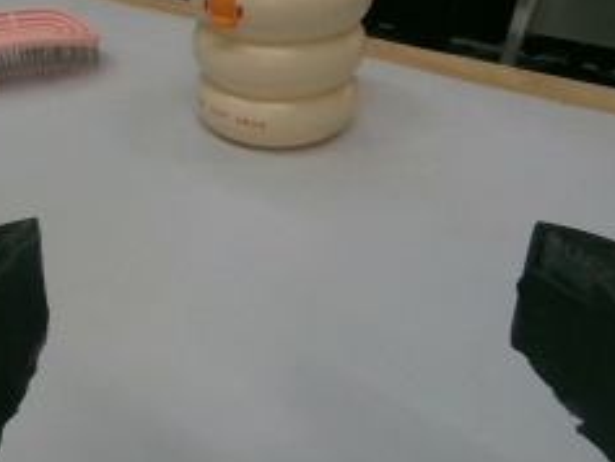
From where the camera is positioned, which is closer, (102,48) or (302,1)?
(302,1)

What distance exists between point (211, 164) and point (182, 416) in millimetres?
163

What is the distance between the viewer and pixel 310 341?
0.22m

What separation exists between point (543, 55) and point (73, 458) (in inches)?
75.34

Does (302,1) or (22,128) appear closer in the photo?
(302,1)

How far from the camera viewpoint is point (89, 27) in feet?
1.32

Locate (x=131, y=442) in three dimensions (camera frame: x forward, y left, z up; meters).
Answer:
(0.182, 0.059, -0.070)

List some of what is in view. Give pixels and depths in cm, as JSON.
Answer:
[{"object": "cup", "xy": [278, 37], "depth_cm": 28.9}]

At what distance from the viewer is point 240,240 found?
268 millimetres

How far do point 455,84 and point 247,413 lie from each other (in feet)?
1.02

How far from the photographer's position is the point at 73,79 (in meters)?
0.40

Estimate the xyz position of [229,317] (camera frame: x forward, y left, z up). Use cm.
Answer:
(22.9, 3.2, -3.6)

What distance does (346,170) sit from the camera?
324 millimetres

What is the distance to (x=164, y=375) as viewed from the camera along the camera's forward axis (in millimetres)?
204

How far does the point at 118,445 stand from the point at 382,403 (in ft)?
0.30

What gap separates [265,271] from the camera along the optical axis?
253mm

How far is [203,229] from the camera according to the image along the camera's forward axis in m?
0.27

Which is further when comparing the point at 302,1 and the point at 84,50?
the point at 84,50
